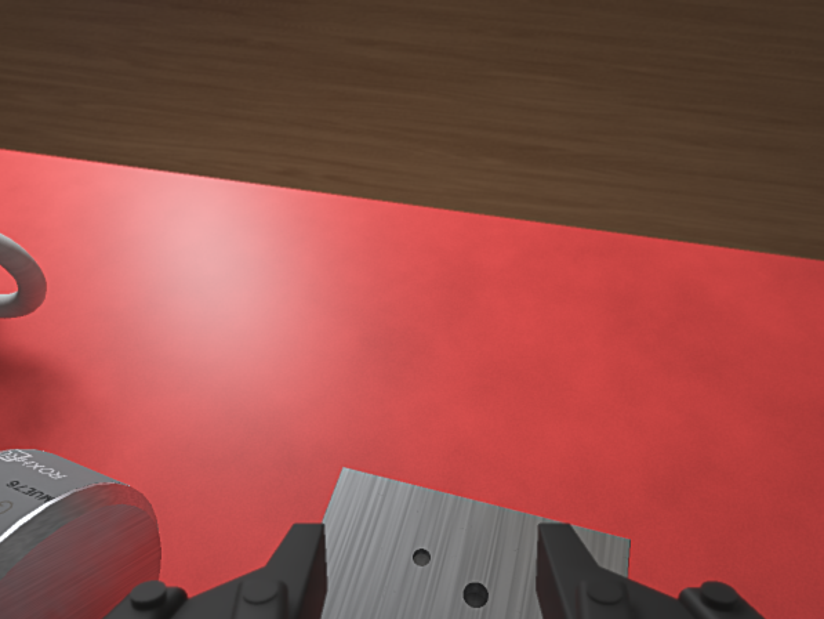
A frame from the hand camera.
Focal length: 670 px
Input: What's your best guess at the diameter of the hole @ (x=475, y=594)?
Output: 0.7 centimeters
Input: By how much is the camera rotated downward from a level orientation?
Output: 48 deg
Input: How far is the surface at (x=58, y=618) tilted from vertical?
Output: 0 deg
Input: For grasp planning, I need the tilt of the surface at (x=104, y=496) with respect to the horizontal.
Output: 66 deg
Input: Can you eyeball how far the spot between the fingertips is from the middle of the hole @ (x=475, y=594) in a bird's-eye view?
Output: 2.5 centimeters
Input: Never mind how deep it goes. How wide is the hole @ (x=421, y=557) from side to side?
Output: 0.5 centimeters
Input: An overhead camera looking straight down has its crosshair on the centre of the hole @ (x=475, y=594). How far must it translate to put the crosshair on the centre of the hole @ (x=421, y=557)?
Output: 1.9 centimeters
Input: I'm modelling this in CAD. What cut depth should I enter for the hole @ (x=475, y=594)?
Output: 0.9 centimeters
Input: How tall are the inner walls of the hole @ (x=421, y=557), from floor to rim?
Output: 0.4 centimeters
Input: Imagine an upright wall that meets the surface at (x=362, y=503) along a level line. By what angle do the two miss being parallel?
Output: 90 deg
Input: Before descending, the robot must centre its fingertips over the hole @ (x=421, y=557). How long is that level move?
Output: 3.1 centimeters
